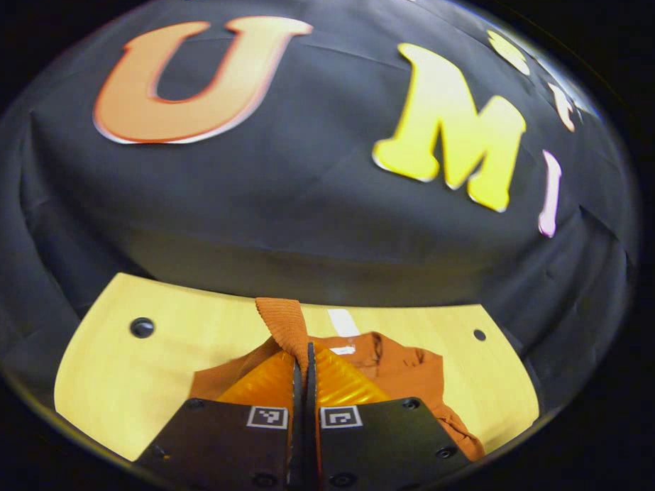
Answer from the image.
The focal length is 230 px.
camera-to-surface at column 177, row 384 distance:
0.217 metres.
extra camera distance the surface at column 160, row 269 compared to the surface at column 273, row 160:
0.092 metres.
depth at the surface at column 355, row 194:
0.320 metres.
